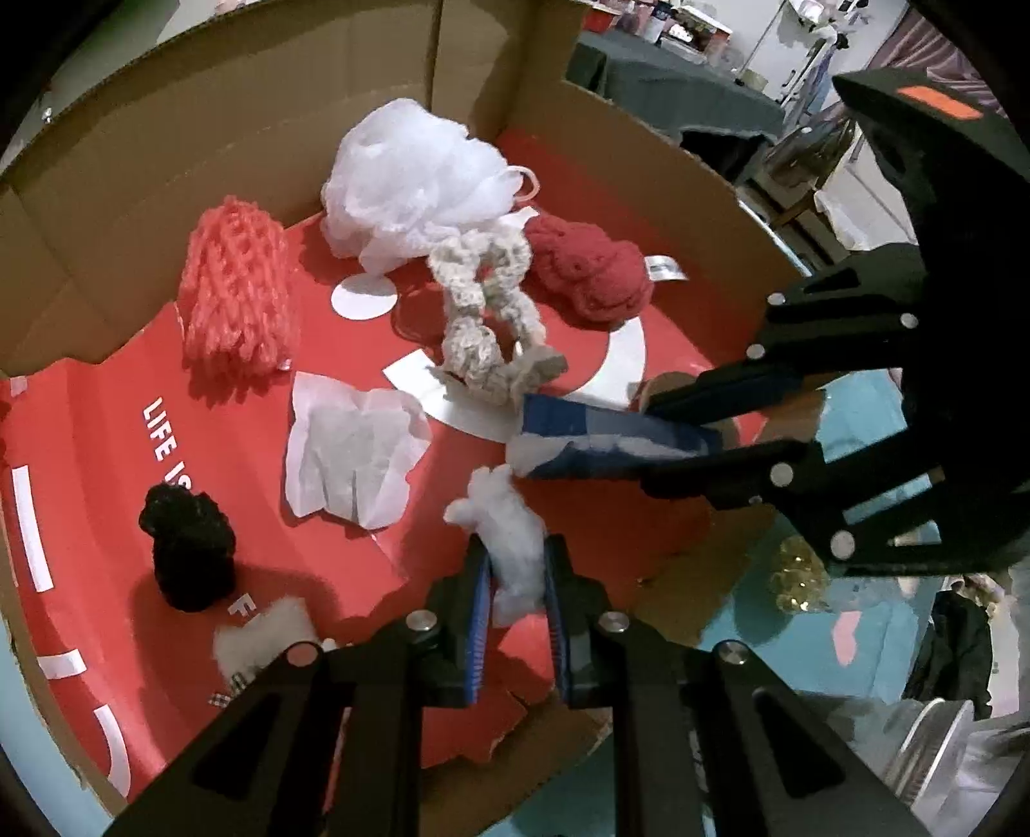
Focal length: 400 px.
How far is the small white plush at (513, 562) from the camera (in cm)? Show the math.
Physical size ≈ 4.5 cm
Edge pixels: (472, 475), (536, 610)
Size in pixels = √((536 − 472)² + (610 − 475)²) = 149 px
Depth = focal length × physical size / size in pixels = 400 × 4.5 / 149 = 12.1 cm
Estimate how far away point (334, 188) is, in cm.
12.8
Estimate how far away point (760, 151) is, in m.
0.998
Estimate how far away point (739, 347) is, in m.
0.187
